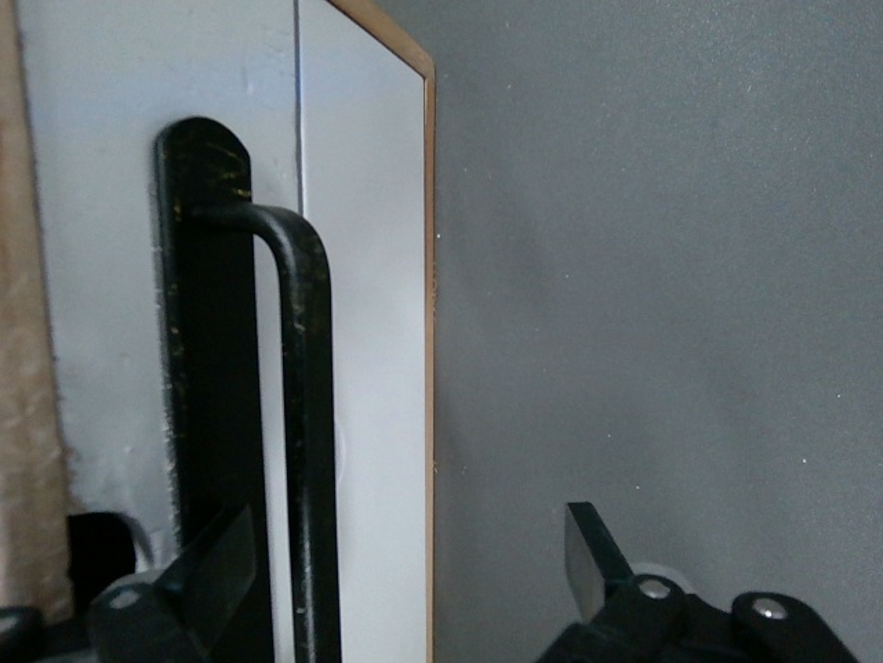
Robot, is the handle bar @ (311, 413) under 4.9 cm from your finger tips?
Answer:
No.
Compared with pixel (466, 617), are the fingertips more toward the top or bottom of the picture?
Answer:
Top.
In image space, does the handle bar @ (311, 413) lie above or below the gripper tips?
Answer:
Above.
